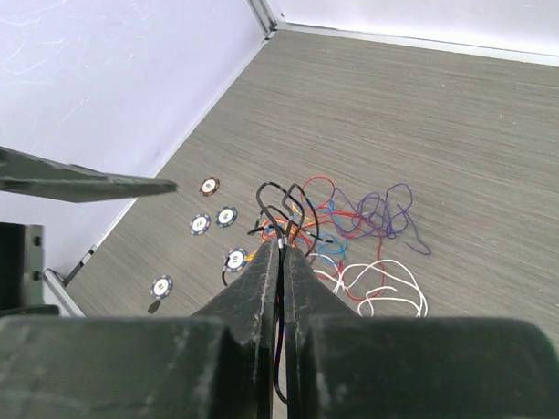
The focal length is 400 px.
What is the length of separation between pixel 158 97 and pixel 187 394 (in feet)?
2.831

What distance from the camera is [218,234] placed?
0.655m

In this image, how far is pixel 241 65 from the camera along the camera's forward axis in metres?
0.876

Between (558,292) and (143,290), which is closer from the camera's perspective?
(558,292)

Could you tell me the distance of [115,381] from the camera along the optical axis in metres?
0.032

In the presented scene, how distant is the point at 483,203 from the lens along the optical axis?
495 millimetres

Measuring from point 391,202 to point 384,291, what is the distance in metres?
0.130

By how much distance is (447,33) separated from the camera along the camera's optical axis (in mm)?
659

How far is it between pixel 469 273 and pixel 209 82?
686 mm

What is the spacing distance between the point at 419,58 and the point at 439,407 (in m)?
0.729

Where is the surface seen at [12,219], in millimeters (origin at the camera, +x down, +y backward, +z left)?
(17, -708, 476)

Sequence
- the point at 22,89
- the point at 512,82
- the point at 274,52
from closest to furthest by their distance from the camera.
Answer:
the point at 512,82 → the point at 22,89 → the point at 274,52

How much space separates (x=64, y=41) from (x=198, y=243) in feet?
1.337

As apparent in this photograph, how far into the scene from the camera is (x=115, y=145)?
0.795 m

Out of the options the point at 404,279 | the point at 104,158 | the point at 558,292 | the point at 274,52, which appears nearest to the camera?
the point at 558,292

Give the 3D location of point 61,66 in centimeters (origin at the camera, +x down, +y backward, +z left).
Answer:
(-24.3, -67.5, 37.1)

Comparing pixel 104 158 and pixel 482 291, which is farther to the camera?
pixel 104 158

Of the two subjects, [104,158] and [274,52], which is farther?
[274,52]

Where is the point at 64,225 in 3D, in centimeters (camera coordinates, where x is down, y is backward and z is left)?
(3.1, -77.0, 41.7)

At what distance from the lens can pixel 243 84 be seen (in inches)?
32.84

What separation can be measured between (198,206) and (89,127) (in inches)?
10.35

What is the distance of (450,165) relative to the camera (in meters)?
0.543

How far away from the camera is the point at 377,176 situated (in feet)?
1.914
